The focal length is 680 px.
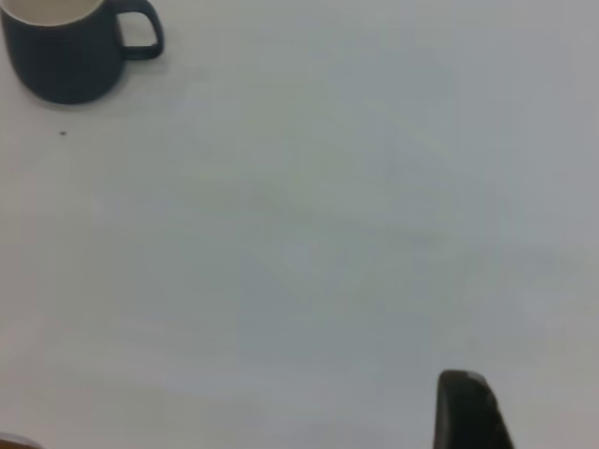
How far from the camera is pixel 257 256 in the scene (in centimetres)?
51.4

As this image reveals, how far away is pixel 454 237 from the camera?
53.6cm

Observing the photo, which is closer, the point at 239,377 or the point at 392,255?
the point at 239,377

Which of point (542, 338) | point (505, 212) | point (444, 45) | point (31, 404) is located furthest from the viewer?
point (444, 45)

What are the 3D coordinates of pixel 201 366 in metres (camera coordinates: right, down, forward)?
(-0.067, 0.097, 0.467)

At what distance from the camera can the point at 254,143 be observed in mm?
568

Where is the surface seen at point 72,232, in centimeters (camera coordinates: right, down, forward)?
(-16.9, 0.6, 51.2)

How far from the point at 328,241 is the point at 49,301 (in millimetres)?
205

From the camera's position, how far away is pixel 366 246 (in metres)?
0.53

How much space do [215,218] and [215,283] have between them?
56 millimetres

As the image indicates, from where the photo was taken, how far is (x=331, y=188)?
0.55 metres

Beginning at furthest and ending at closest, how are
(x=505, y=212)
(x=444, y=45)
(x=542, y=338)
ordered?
(x=444, y=45)
(x=505, y=212)
(x=542, y=338)

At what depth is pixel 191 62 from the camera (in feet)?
1.99

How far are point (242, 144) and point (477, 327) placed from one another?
23.7 centimetres

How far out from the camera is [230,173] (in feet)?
1.81

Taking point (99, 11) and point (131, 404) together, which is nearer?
point (131, 404)

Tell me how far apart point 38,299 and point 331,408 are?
0.22 meters

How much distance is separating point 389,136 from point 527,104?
134mm

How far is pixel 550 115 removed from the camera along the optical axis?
607mm

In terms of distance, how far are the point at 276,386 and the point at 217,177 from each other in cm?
17.7

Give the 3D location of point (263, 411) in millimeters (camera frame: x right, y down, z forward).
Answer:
(-24, 125, 455)

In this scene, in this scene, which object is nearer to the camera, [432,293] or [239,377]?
[239,377]

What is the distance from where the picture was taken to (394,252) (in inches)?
20.65
